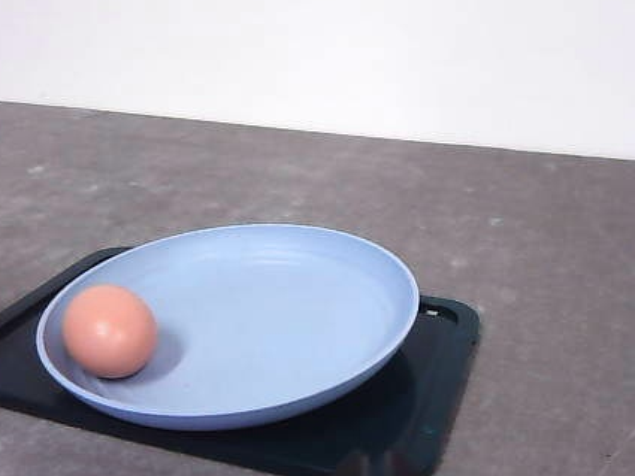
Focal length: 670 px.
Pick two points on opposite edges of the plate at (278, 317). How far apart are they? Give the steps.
True size ≈ 18.8 cm
Edge pixels: (38, 351), (418, 304)
Size in the image = sqrt((418 - 38)^2 + (351 - 304)^2) = 383 px
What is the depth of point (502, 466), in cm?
30.6
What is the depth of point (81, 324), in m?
0.329
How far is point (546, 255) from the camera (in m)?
0.493
